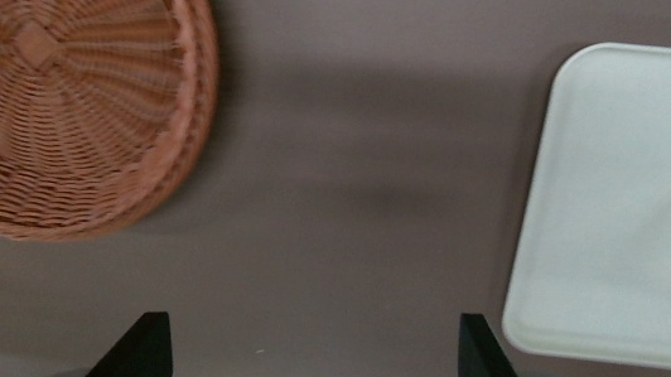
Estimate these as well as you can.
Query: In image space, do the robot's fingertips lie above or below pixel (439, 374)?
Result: In the picture, the robot's fingertips are above pixel (439, 374).
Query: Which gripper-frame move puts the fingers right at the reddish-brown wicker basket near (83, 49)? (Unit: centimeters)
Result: 19.3 centimeters to the left, 10.2 centimeters up and 22.8 centimeters forward from the fingertips.
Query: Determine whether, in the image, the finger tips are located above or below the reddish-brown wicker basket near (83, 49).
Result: In the image, the finger tips are below the reddish-brown wicker basket near (83, 49).
